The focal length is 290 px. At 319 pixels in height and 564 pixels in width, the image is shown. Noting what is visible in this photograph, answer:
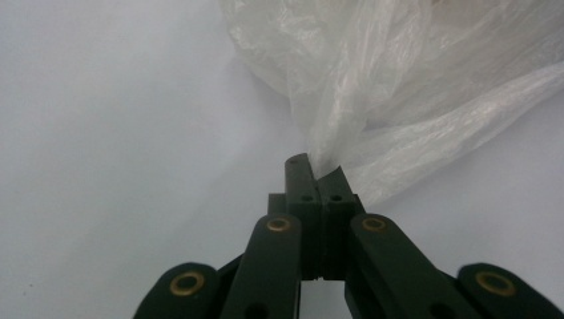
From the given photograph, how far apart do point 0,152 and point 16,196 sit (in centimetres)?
2.5

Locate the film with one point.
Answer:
[399,100]

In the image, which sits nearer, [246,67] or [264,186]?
[264,186]

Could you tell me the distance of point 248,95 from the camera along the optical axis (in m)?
0.154

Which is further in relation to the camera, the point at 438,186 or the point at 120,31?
the point at 120,31

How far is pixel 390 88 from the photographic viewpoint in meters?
0.132

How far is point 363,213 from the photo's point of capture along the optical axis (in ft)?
0.266

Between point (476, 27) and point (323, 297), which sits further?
point (476, 27)

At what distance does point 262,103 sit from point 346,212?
0.296ft

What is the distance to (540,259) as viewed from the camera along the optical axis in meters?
0.130

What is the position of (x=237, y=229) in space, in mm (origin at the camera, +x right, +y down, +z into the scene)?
(-20, 31, 128)

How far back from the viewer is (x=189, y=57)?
16.1cm

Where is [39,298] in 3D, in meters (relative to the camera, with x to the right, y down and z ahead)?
(-0.096, 0.055, 0.114)

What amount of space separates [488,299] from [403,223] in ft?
0.276

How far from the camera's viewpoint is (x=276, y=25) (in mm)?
145

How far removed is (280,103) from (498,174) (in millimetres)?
116

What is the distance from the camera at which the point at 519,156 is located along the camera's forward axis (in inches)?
5.82

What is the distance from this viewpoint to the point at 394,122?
0.451ft
